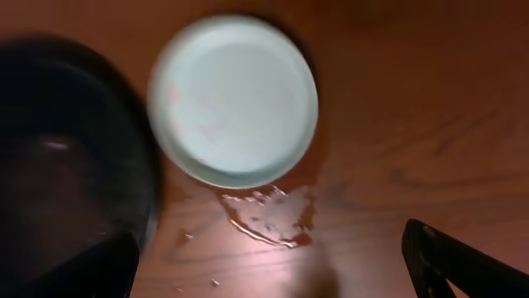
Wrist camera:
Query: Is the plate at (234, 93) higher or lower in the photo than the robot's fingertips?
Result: higher
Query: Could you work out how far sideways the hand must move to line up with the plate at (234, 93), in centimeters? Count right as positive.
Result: -3.4
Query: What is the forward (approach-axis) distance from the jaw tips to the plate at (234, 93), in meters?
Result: 0.241
